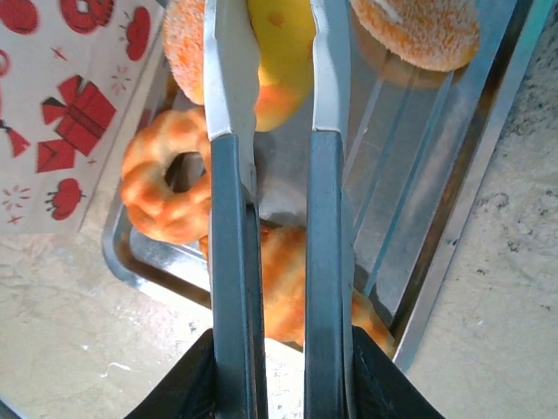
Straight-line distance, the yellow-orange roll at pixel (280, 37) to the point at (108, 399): 333 mm.
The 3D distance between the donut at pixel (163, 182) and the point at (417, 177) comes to 186 mm.
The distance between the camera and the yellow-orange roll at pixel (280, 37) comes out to 129 mm.
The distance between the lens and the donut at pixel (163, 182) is 299 mm.
